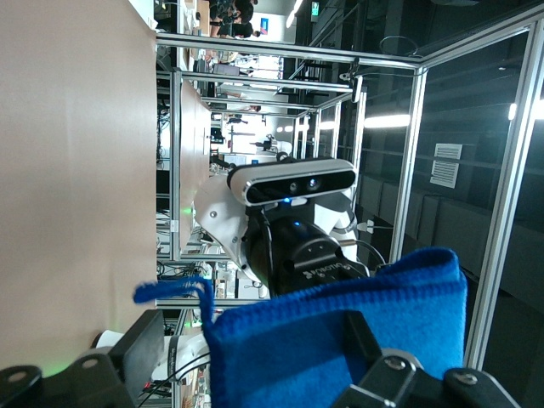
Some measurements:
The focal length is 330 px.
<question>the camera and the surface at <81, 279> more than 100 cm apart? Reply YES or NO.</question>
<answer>NO</answer>
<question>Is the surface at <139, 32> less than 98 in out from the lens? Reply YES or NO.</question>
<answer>YES</answer>
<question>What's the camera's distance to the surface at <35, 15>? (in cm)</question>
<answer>The camera is 54.5 cm from the surface at <35, 15>.</answer>
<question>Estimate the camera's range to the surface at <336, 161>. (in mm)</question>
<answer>That's 289 mm.</answer>
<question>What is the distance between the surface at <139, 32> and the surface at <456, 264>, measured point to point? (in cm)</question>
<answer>About 124.0 cm, straight-line.</answer>
